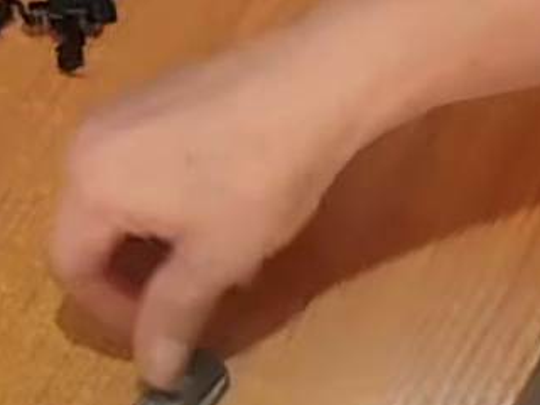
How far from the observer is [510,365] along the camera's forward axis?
1.203 ft

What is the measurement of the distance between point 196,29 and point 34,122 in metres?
0.081

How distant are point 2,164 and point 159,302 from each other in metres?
0.122

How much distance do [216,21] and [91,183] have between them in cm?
15.7

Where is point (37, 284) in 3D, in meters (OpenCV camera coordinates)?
(-0.092, 0.033, 0.392)

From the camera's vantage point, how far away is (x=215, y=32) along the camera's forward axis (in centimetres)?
44.0

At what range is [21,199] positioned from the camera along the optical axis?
1.341 feet

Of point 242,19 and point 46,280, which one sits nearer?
point 46,280

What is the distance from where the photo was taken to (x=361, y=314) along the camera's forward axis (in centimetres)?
37.3

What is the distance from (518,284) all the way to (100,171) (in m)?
0.170

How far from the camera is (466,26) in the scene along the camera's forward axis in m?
0.295

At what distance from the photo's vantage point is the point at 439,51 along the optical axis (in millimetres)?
295

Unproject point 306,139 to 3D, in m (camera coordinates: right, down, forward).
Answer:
(0.011, -0.019, 0.294)

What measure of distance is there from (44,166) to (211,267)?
0.424ft

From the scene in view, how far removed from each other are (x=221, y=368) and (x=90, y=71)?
149 millimetres

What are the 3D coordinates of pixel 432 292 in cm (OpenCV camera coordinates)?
(6.4, 3.5, 37.4)

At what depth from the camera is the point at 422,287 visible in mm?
375

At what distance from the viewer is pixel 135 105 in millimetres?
310

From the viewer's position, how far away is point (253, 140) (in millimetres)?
295
